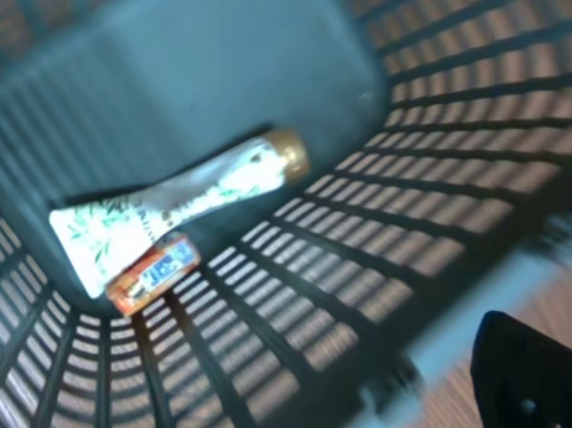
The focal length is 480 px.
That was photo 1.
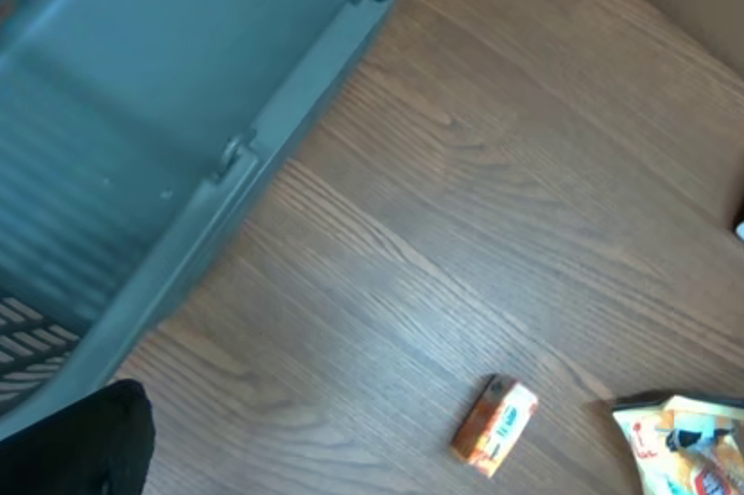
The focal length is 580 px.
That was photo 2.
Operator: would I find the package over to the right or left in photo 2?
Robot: right
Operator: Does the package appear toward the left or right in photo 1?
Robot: left
